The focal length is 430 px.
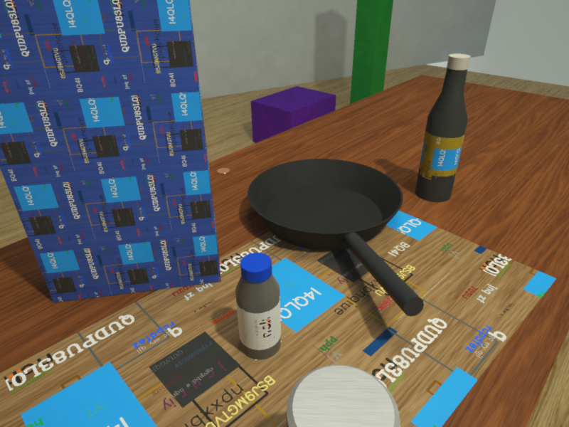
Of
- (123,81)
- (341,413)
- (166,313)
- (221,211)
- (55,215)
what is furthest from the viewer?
(221,211)

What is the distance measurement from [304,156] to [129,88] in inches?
20.18

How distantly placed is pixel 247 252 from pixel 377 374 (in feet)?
0.83

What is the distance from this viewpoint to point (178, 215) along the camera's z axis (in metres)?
0.49

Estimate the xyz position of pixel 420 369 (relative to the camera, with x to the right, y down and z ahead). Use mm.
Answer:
(139, 159, 434)

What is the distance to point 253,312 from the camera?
0.41 meters

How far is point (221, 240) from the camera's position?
0.63m

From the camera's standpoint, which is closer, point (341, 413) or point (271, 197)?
point (341, 413)

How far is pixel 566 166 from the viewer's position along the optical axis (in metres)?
0.83

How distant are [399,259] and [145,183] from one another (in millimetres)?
348

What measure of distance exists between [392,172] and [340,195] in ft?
0.48

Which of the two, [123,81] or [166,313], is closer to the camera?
[123,81]

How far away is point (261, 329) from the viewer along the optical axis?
0.42 meters

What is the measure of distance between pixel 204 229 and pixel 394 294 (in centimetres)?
22.9

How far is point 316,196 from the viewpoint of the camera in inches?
28.85

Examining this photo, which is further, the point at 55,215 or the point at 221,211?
the point at 221,211

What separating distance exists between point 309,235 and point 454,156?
286 millimetres

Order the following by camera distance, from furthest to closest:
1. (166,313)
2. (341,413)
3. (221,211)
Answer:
(221,211) > (166,313) > (341,413)

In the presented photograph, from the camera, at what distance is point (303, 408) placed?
0.913 feet

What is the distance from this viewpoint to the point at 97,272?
0.51m

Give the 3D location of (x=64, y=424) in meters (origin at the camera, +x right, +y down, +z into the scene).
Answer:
(-0.200, 0.192, 0.388)

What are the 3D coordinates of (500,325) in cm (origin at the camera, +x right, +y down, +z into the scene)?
(24.5, 12.7, 48.3)

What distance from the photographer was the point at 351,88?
2.77 m
